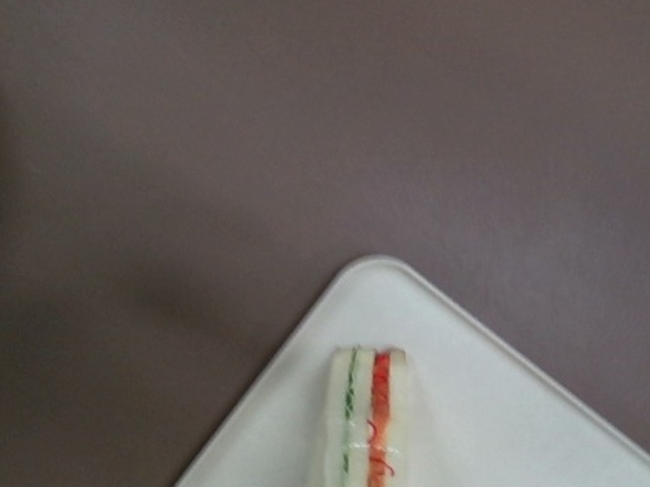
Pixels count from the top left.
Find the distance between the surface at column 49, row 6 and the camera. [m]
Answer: roughly 0.410 meters
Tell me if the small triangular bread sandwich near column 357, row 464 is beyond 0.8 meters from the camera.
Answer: no
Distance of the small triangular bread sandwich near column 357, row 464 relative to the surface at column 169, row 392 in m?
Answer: roughly 0.144 meters
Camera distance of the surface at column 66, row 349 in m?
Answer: roughly 0.411 meters
